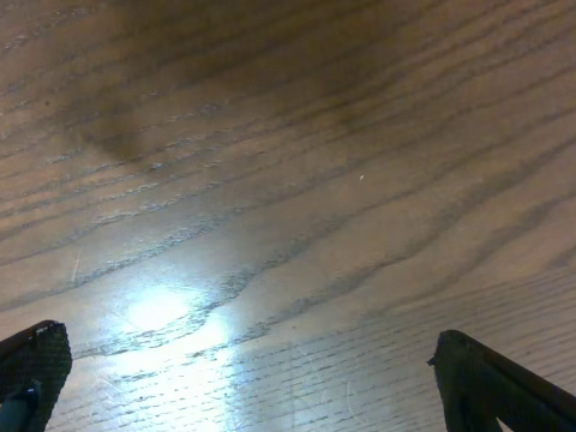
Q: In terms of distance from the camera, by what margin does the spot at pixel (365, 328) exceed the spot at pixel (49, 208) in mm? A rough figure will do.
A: 30
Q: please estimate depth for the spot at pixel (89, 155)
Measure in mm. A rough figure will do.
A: 136
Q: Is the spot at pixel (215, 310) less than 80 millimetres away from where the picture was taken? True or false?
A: False.
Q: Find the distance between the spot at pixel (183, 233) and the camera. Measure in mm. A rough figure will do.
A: 148
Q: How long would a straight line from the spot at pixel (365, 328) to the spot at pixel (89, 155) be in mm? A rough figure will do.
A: 131
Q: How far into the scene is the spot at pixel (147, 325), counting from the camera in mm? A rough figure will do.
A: 156
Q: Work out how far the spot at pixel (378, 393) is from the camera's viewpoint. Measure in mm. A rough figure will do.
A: 178
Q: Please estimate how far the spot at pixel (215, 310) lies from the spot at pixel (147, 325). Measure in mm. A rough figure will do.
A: 29
